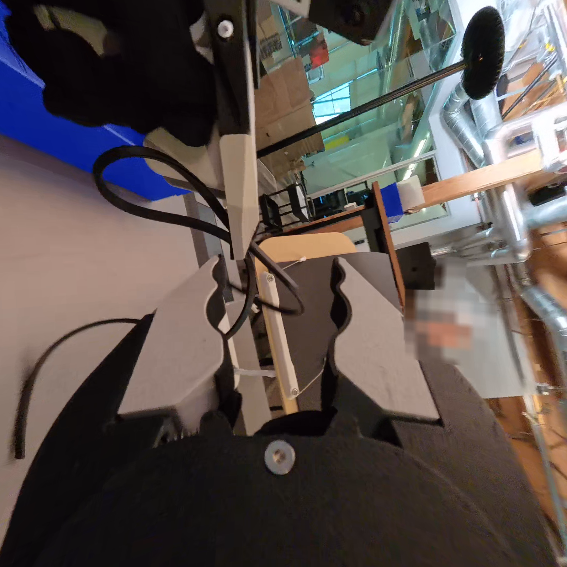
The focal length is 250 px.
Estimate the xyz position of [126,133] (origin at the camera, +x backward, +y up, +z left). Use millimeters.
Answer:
(-424, 256, 269)

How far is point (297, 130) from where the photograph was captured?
3.30 metres

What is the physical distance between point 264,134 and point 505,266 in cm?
385.3

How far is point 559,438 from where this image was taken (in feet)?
12.54

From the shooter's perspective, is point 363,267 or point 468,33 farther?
point 468,33

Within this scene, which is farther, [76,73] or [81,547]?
[76,73]

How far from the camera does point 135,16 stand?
10.1cm

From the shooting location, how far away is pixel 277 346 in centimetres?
41.7

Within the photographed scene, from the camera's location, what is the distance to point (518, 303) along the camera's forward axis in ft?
11.70

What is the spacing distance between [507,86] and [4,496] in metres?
4.86

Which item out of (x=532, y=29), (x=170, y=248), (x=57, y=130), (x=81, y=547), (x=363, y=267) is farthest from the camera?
(x=532, y=29)

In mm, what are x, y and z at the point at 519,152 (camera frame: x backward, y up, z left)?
(-2600, 1313, -2364)

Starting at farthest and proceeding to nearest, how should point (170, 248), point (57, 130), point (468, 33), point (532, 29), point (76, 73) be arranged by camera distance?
1. point (532, 29)
2. point (468, 33)
3. point (170, 248)
4. point (57, 130)
5. point (76, 73)

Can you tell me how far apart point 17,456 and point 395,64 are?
588.5 centimetres

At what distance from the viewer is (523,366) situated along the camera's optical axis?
3.73 m

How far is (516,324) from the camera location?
3557 millimetres

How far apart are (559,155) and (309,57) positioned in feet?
14.62

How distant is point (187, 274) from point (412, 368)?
0.49m

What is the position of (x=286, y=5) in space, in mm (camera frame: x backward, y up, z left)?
(-155, 170, -1)

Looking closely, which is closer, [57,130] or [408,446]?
[408,446]

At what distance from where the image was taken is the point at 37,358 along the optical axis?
0.25m

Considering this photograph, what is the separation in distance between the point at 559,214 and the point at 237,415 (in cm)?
305.8

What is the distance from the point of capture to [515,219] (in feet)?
8.22
